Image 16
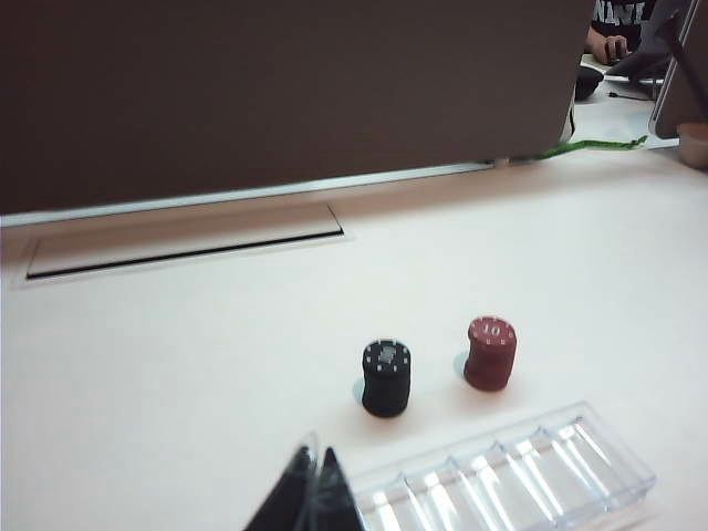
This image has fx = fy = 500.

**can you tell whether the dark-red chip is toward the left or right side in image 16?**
Right

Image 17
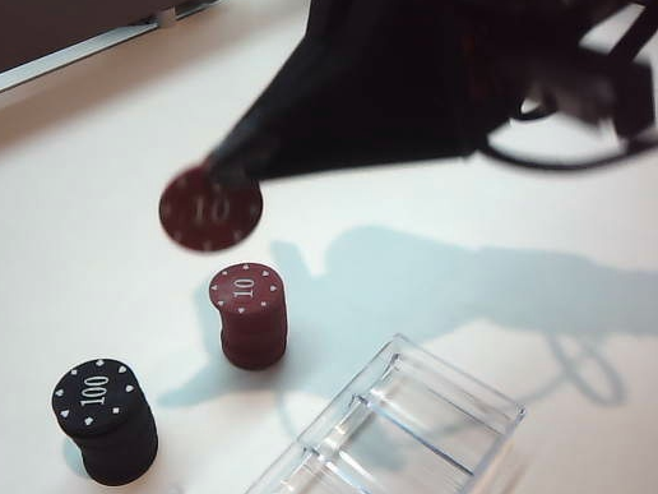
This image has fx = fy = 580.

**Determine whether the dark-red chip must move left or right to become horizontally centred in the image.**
Right

